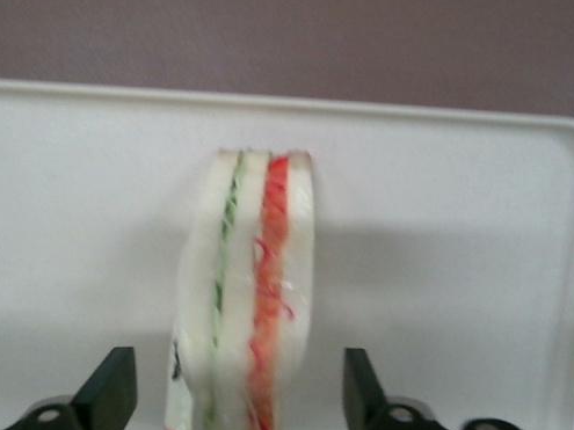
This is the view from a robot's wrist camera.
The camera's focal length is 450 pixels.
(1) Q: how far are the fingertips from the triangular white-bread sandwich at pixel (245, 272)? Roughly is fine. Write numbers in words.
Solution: Thirty-five millimetres.
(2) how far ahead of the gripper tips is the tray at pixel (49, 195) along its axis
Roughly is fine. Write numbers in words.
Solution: Sixty-eight millimetres.
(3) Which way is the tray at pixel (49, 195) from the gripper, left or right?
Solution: Left.
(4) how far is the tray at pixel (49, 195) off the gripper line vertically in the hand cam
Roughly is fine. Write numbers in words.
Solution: Up: fifty-three millimetres.
